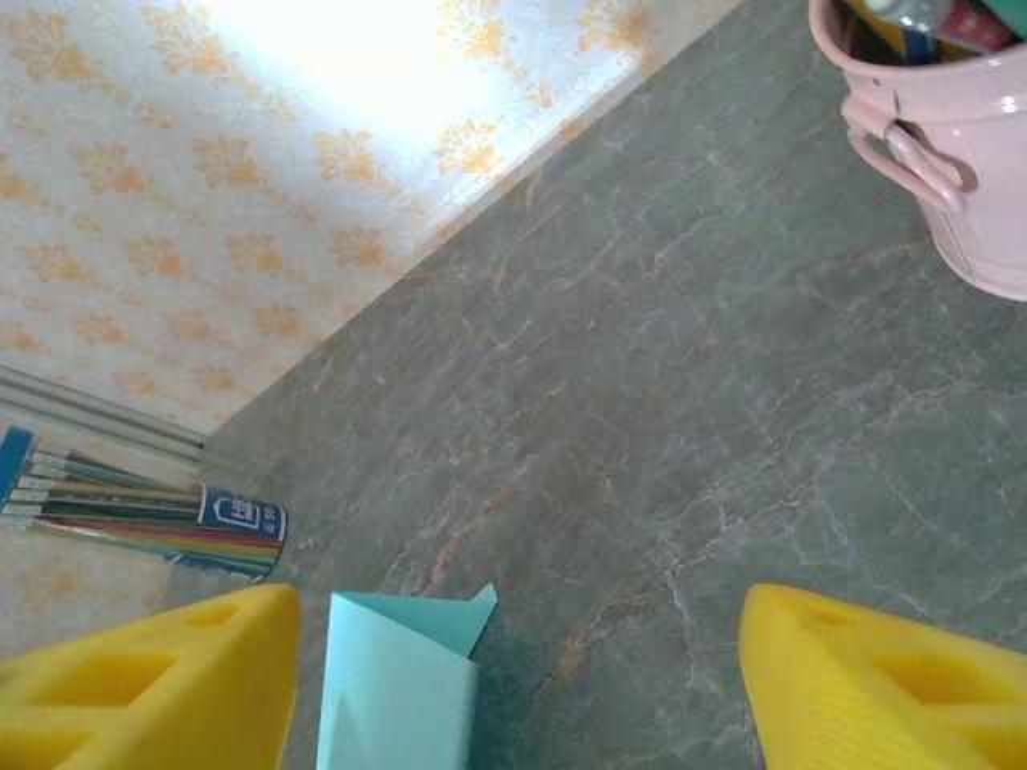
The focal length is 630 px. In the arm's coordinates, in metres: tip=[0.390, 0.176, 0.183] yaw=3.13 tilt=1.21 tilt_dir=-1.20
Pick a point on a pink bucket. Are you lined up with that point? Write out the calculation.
Pink bucket: at (939, 161)
Spot straight below the gripper: (902, 710)
Error right in the picture ≈ 0.075 m
Error up in the picture ≈ 0.118 m
Picture right, in the arm's axes = (cos(yaw), sin(yaw)) = (cos(3.13), sin(3.13)) = (-1.000, 0.012)
Picture up, in the arm's axes = (-sin(yaw), cos(yaw)) = (-0.012, -1.000)
Move = error right · picture right + error up · picture up = 0.075 · (-1.000, 0.012) + 0.118 · (-0.012, -1.000) = (-0.076, -0.117) m
Target = tip + move = (0.390, 0.176) + (-0.076, -0.117) = (0.314, 0.059) m
Distance to move = √((-0.076)² + (-0.117)²) = 0.140 m
Lined up (within 0.02 m)? 0.140 ≥ 0.02, so no
